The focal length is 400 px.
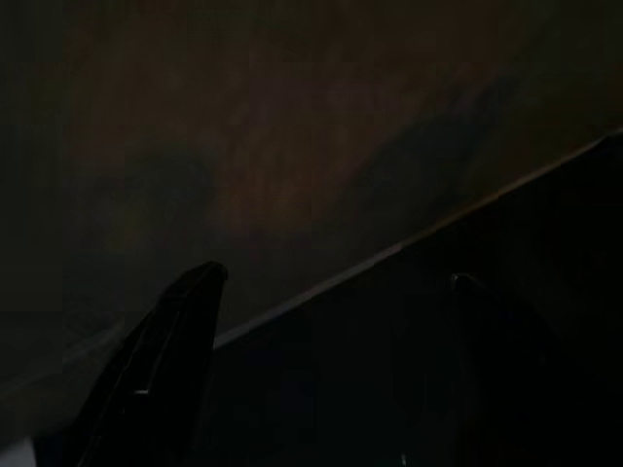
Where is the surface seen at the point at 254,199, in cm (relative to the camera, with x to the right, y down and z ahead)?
(-4.6, -2.3, 29.5)

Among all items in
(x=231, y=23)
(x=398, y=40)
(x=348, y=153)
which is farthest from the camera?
(x=348, y=153)

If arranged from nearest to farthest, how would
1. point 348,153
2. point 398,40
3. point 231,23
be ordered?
1. point 231,23
2. point 398,40
3. point 348,153

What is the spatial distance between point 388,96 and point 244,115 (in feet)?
0.342

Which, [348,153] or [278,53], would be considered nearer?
[278,53]

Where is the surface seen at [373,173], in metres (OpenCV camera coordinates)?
(0.052, -0.050, 0.348)

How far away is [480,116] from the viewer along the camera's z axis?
34.7cm

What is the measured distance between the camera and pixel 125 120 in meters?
0.190

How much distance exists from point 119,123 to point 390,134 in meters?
0.197

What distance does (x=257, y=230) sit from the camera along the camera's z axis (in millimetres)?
337

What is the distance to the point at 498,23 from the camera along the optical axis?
0.252 metres

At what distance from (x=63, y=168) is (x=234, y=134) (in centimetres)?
9.1

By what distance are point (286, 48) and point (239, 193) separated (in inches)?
4.44

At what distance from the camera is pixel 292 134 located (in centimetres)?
25.5

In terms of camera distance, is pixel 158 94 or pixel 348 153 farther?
pixel 348 153

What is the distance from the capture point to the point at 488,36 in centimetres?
25.8

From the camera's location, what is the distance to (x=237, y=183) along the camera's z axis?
268mm

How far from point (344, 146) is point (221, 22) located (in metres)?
0.140

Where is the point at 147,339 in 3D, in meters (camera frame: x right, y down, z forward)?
(-0.033, 0.021, 0.076)

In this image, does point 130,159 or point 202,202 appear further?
point 202,202

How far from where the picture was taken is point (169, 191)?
9.60 inches

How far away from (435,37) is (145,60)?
169 mm

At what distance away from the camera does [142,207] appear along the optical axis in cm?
24.5
